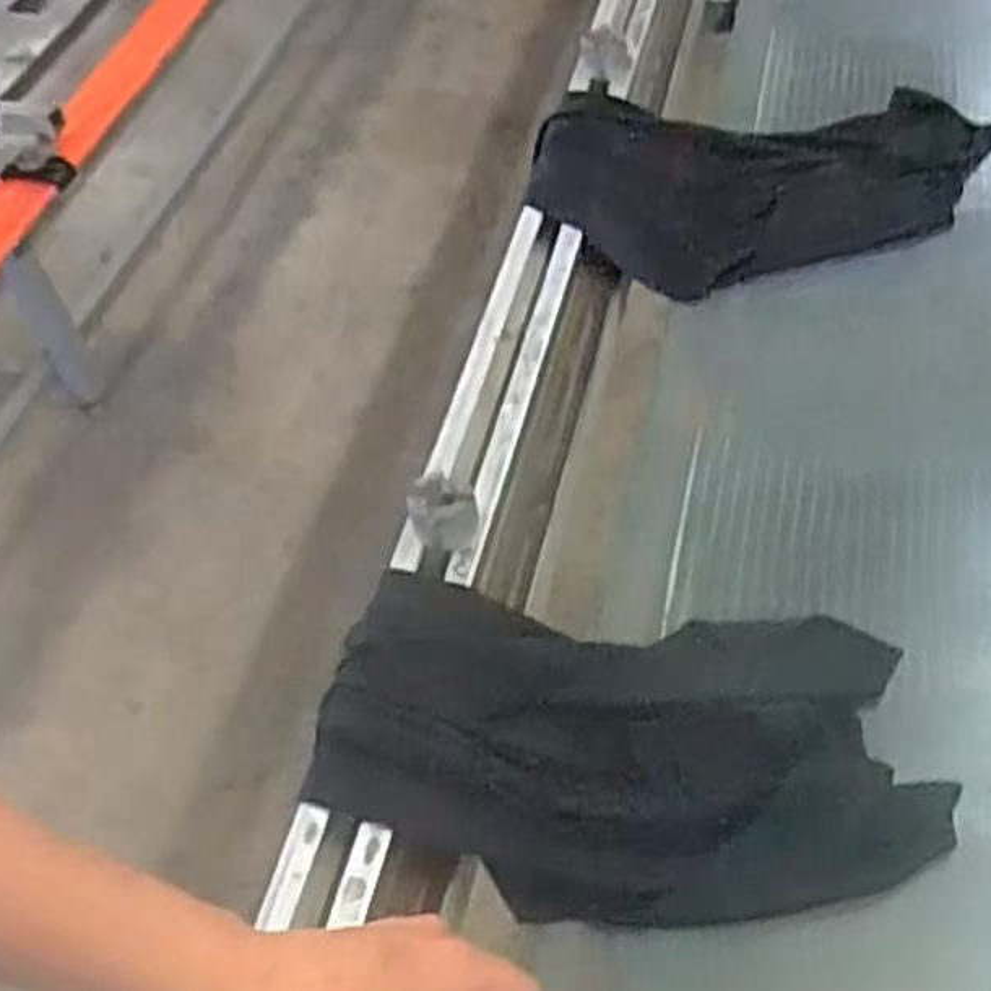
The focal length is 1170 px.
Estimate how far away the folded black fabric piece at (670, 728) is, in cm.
61.1
